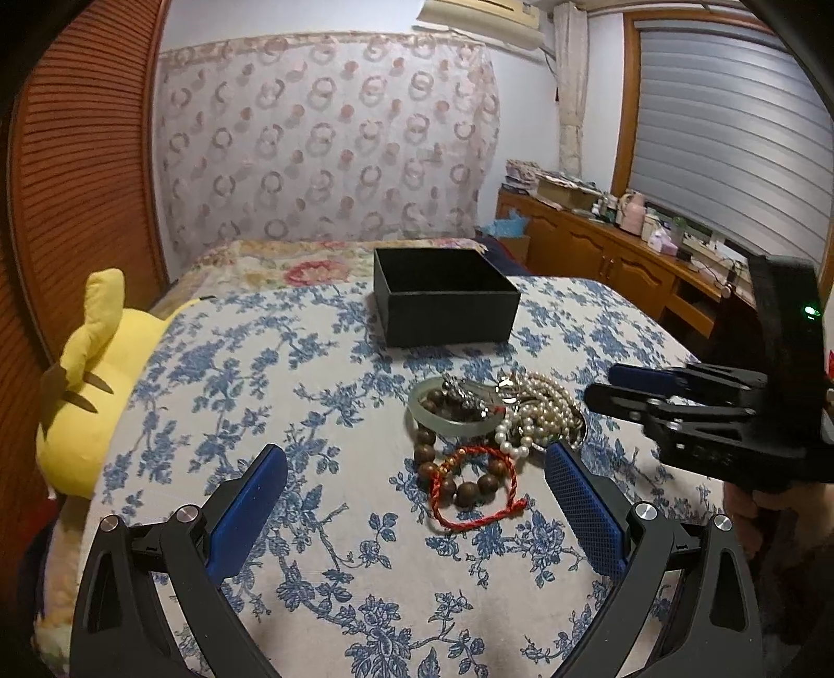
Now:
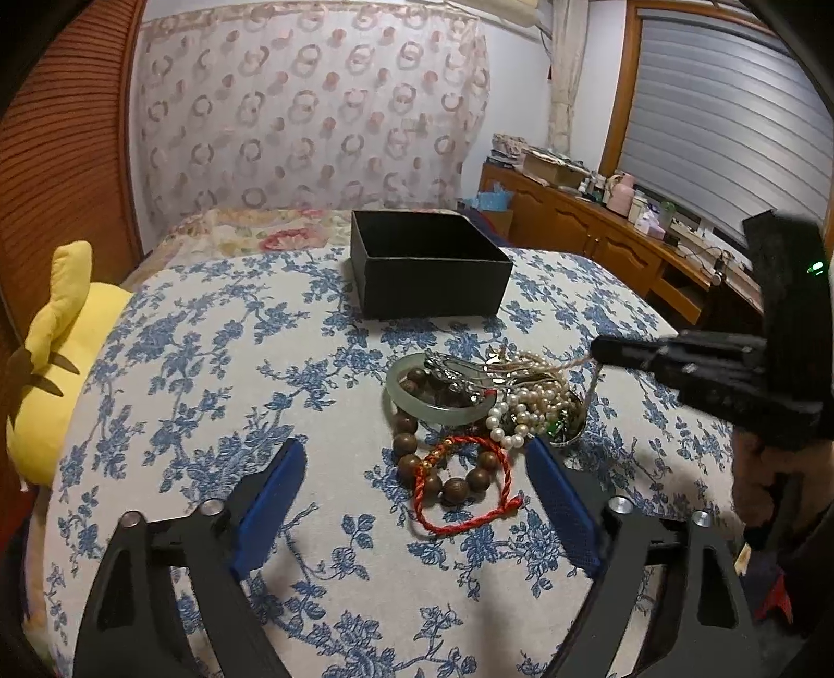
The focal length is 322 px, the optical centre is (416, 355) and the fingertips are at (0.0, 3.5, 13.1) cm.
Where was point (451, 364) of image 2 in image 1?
[466, 386]
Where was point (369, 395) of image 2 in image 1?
[393, 413]
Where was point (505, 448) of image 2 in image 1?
[512, 457]
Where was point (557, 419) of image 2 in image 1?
[560, 432]
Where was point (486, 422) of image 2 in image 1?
[495, 437]
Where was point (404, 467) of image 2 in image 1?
[423, 473]
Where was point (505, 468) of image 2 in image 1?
[512, 474]
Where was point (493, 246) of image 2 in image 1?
[503, 278]
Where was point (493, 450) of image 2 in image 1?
[501, 459]
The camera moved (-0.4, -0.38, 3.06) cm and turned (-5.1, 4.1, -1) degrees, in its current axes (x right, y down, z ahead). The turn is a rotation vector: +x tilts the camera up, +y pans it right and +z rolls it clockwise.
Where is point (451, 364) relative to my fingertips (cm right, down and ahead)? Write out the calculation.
Match in image 1: (466, 386)
Lens distortion: small
With the camera's turn undone = (466, 386) rotated by (5.1, -4.1, 1) degrees = (442, 358)
Shift in x = 442 − 451 = -9 px, too small to triangulate
Depth ≈ 20.9 cm
Right of the camera = (x − centre x) × depth ÷ focal length = (451 − 416) × 20.9 ÷ 322 = 2.3 cm
Down from the camera = (y − centre y) × depth ÷ focal length = (364 − 355) × 20.9 ÷ 322 = 0.6 cm
Offset = (right, down, depth) − fingertips = (2.3, 0.6, 20.9) − (0.0, 3.5, 13.1) = (2.3, -2.9, 7.8) cm
If I closed now, would that point be between the fingertips? no
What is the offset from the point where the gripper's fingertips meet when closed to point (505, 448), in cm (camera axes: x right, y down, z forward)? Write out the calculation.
Match in image 1: (512, 457)
Lens distortion: too large to triangulate
Depth ≈ 17.5 cm
Right of the camera ≈ 5.1 cm
Down from the camera ≈ 5.4 cm
Offset = (right, down, depth) − fingertips = (5.1, 5.4, 17.5) − (0.0, 3.5, 13.1) = (5.1, 1.9, 4.4) cm
If I closed now, would that point be between the fingertips? no
